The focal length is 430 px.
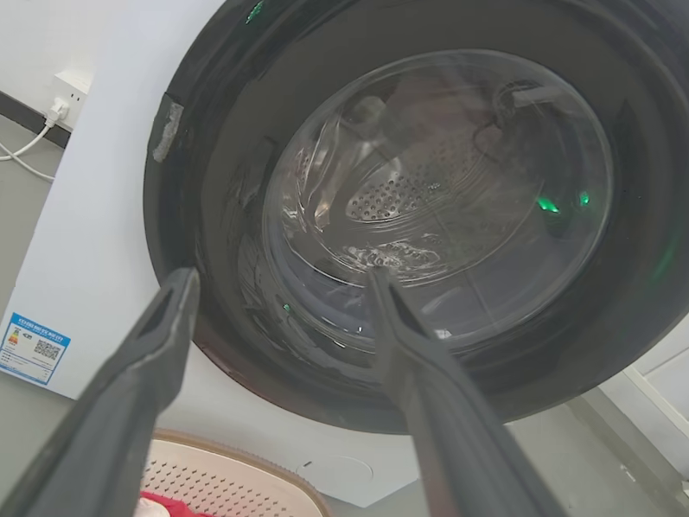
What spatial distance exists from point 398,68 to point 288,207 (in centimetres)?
15.9

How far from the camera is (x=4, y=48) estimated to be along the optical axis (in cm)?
79.8

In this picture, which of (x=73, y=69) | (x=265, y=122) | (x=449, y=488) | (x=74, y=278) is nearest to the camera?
(x=449, y=488)

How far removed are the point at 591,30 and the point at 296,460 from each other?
1.997 feet

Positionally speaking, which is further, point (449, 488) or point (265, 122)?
point (265, 122)

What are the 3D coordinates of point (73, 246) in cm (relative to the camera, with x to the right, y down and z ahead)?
(-27.1, -1.2, 39.3)

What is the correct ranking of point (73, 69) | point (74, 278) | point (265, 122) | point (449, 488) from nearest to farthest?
point (449, 488) < point (265, 122) < point (74, 278) < point (73, 69)

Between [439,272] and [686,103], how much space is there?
0.852 feet

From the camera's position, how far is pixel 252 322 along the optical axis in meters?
0.43

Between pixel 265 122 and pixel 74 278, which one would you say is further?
pixel 74 278

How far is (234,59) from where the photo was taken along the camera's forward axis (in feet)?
0.95

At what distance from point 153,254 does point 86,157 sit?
10.2cm

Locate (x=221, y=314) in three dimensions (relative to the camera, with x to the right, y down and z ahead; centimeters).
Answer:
(-12.2, 5.5, 41.3)

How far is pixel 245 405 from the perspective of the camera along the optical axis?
547mm

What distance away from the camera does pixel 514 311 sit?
47.1 cm

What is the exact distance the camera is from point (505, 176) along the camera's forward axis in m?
0.43

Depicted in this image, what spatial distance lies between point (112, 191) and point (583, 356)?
1.609 feet

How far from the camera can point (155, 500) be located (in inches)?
19.84

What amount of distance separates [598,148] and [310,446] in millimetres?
504

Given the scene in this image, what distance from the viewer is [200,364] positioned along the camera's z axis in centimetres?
49.6

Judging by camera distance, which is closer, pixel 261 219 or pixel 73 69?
pixel 261 219

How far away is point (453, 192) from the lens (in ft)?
1.48

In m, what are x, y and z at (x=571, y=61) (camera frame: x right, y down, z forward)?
(0.165, -0.144, 0.324)
